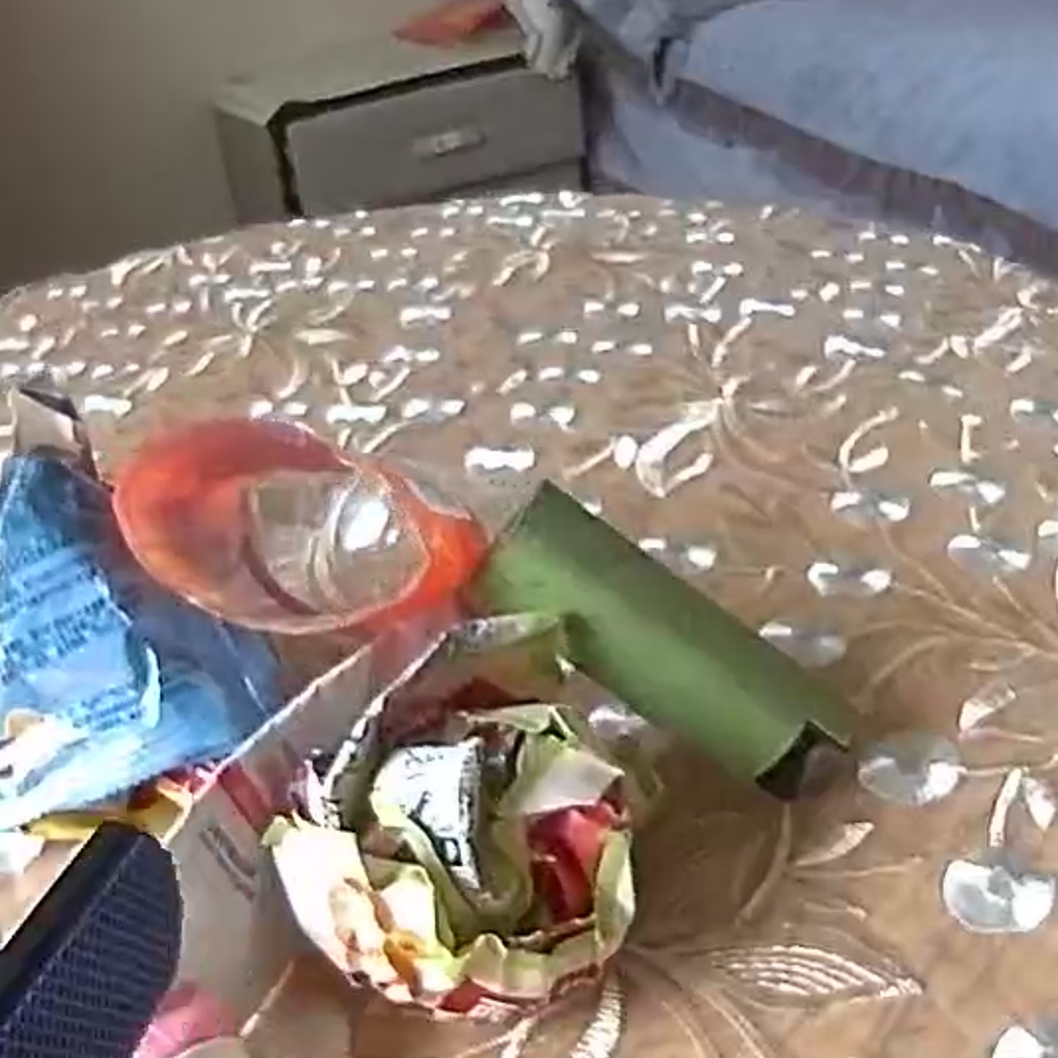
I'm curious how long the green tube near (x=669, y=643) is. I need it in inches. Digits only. 3.2
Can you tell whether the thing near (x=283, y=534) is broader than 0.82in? Yep
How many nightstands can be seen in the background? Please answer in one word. One
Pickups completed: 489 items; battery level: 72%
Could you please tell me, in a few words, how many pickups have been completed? 489 items
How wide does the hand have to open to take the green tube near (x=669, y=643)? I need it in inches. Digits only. 1.2
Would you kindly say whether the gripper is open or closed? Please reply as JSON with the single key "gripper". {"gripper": "open"}
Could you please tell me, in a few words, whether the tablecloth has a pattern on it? Yes, it does.
